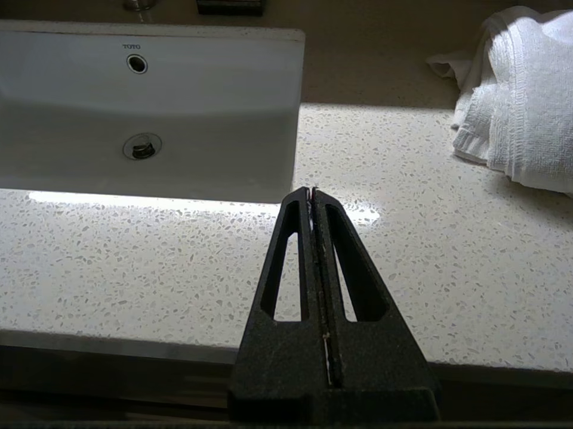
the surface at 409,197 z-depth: 0.301 m
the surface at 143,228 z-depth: 0.288 m
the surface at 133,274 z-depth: 0.261 m
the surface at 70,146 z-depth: 0.567 m
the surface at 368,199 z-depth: 0.301 m
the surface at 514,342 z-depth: 0.227 m
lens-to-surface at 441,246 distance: 0.270 m
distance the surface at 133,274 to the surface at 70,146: 0.402 m
